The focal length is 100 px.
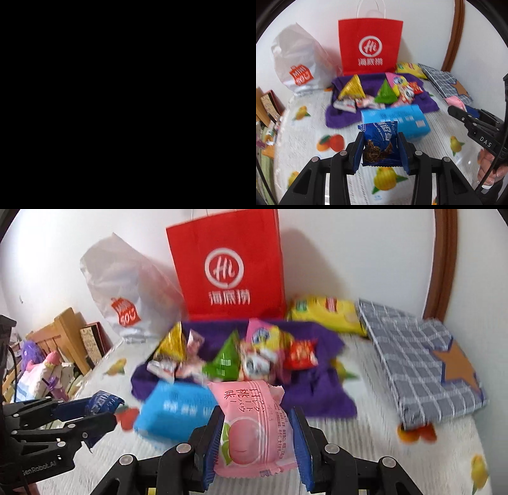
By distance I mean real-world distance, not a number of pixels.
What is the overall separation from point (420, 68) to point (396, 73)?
0.185 meters

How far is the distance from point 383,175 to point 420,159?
0.160 m

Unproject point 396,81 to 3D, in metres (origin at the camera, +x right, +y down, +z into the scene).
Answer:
(0.051, -0.069, 0.323)

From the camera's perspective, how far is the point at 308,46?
210 millimetres

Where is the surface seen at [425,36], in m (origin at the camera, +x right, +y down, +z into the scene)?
(0.252, -0.391, 0.433)

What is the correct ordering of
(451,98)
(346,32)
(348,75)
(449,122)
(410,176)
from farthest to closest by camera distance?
(348,75), (449,122), (346,32), (410,176), (451,98)

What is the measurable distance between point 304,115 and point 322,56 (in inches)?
8.64

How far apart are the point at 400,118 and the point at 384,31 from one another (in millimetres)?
299

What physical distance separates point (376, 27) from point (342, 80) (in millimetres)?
243

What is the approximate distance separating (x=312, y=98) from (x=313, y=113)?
0.286 ft

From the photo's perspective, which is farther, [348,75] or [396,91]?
[348,75]

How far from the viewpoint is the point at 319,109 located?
282 millimetres

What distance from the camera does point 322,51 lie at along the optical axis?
288 mm

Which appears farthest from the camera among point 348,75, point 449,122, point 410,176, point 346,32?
point 348,75

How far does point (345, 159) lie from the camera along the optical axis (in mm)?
65

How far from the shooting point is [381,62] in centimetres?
37.3

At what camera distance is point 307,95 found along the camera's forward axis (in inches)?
12.85

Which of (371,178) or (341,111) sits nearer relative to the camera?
(371,178)

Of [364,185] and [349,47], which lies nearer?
[364,185]

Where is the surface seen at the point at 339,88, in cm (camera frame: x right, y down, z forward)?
(-15.6, -5.4, 33.8)

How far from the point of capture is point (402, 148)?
3.33 inches

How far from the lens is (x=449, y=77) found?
50.6cm

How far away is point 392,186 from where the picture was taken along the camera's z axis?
0.151 meters
